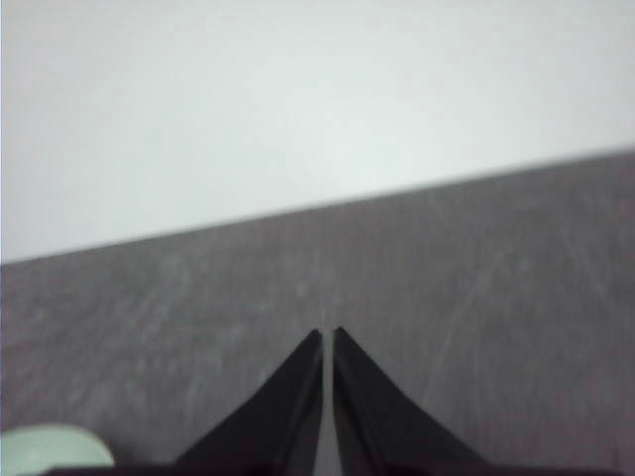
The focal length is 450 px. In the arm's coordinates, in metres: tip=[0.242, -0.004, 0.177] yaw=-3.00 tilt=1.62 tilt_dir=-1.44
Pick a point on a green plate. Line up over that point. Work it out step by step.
Green plate: at (54, 447)
Going straight down, the gripper lands: below the picture
Gap right in the picture ≈ -0.225 m
Gap up in the picture ≈ 0.143 m
Picture right, in the arm's axes = (cos(yaw), sin(yaw)) = (cos(-3.00), sin(-3.00)) = (-0.990, -0.141)
Picture up, in the arm's axes = (-sin(yaw), cos(yaw)) = (0.141, -0.990)
Move = gap right × picture right + gap up × picture up = -0.225 × (-0.990, -0.141) + 0.143 × (0.141, -0.990) = (0.243, -0.110) m
Goal = tip + move = (0.242, -0.004) + (0.243, -0.110) = (0.485, -0.114) m
Length of the move = √(0.243² + (-0.110)²) = 0.267 m
Lined up already (within 0.02 m)? 0.267 ≥ 0.02, so no
